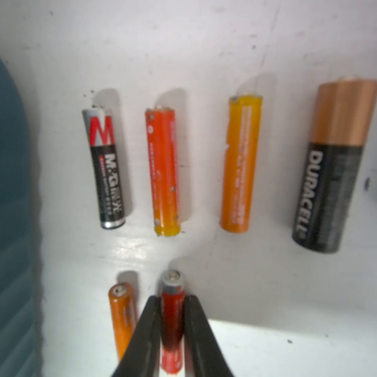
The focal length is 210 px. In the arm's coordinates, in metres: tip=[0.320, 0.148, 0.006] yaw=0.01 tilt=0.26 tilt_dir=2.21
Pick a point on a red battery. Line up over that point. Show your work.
Red battery: pixel (171, 323)
Spot straight below the gripper: (167, 308)
Error right in the image ≈ 0.003 m
Error up in the image ≈ 0.001 m
Image right, in the arm's axes = (cos(yaw), sin(yaw)) = (cos(0.01), sin(0.01)) = (1.000, 0.010)
Image up, in the arm's axes = (-sin(yaw), cos(yaw)) = (-0.010, 1.000)
Move = error right × image right + error up × image up = 0.003 × (1.000, 0.010) + 0.001 × (-0.010, 1.000) = (0.003, 0.001) m
New position = tip + move = (0.320, 0.148) + (0.003, 0.001) = (0.323, 0.149) m
Distance to move = √(0.003² + 0.001²) = 0.003 m
Lined up already (within 0.02 m)? 0.003 < 0.02, so yes
